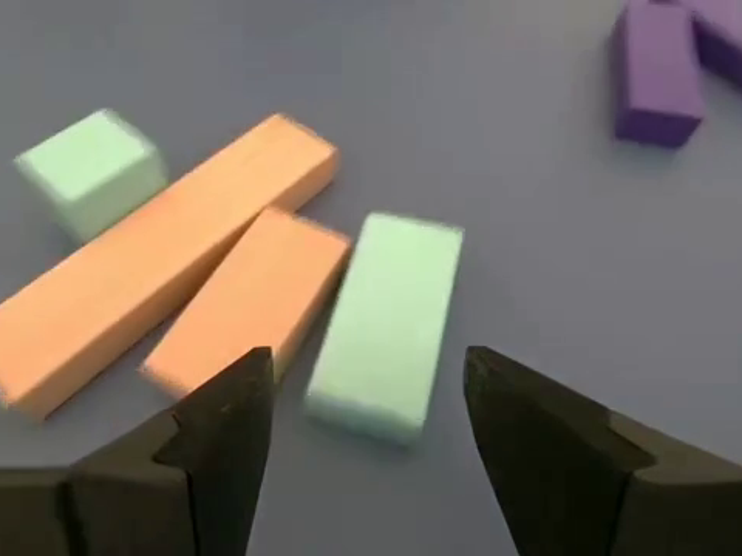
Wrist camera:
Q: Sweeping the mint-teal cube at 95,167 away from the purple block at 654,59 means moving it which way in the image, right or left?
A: left
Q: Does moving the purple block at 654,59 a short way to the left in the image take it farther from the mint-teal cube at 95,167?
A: no
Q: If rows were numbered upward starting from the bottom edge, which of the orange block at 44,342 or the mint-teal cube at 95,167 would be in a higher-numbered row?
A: the mint-teal cube
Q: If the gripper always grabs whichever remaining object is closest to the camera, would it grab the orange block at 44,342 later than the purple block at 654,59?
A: no
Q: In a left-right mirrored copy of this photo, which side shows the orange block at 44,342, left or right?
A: right
